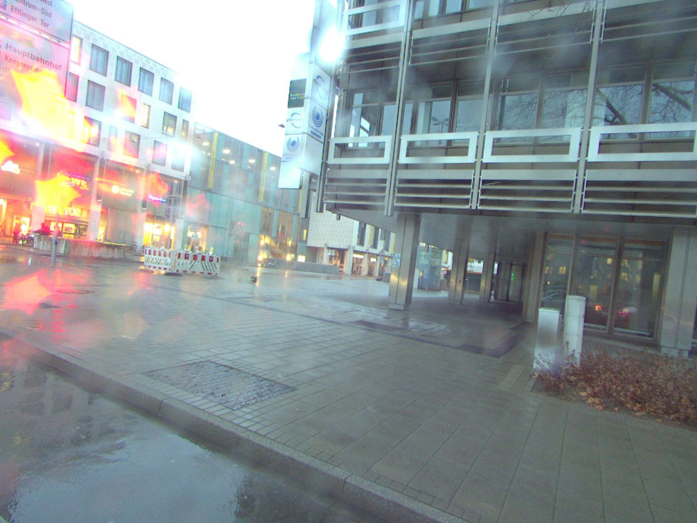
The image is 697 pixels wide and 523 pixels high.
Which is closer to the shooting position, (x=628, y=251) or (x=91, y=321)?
(x=91, y=321)

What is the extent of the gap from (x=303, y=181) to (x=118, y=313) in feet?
31.4

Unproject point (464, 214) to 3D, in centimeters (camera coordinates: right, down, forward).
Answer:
(347, -135, 1289)

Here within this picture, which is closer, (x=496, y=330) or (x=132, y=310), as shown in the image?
(x=132, y=310)

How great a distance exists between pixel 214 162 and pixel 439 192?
52.8 metres

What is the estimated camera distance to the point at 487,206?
11572 mm

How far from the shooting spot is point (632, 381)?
20.9 ft

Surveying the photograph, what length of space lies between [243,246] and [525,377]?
68.4 feet

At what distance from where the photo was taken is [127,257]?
26.2 meters

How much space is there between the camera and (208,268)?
20.2m

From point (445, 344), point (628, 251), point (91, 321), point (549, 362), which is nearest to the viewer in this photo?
point (549, 362)

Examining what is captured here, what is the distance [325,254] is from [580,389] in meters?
72.0

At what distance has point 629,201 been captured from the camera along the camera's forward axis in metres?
10.0

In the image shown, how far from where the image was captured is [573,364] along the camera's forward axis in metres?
6.39

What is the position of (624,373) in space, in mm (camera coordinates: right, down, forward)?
(3996, 1562, 6178)

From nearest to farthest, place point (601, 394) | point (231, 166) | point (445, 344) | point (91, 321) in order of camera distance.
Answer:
point (601, 394)
point (91, 321)
point (445, 344)
point (231, 166)

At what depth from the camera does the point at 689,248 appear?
1064cm

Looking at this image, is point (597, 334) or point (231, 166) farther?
point (231, 166)

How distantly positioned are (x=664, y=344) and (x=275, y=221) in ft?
215

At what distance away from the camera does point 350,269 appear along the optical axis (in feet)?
247

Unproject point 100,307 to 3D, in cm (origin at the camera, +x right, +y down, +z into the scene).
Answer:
(-511, 91, 884)

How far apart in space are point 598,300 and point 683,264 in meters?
3.46

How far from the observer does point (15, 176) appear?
41.7 m
